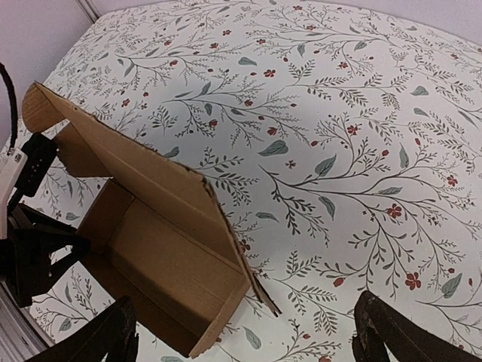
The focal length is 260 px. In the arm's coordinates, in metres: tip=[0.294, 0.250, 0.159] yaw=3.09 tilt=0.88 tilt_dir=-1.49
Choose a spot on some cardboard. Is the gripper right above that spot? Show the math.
Cardboard: pixel (166, 250)
Going straight down, the gripper lands at: (268, 300)
Gap right in the picture ≈ -0.110 m
Gap up in the picture ≈ 0.052 m
Picture right, in the arm's axes = (cos(yaw), sin(yaw)) = (cos(3.09), sin(3.09)) = (-0.999, 0.052)
Picture up, in the arm's axes = (-sin(yaw), cos(yaw)) = (-0.052, -0.999)
Move = gap right × picture right + gap up × picture up = -0.110 × (-0.999, 0.052) + 0.052 × (-0.052, -0.999) = (0.107, -0.058) m
New position = tip + move = (0.294, 0.250) + (0.107, -0.058) = (0.401, 0.192) m
Length of the move = √(0.107² + (-0.058)²) = 0.122 m
Lined up (within 0.02 m)? 0.122 ≥ 0.02, so no
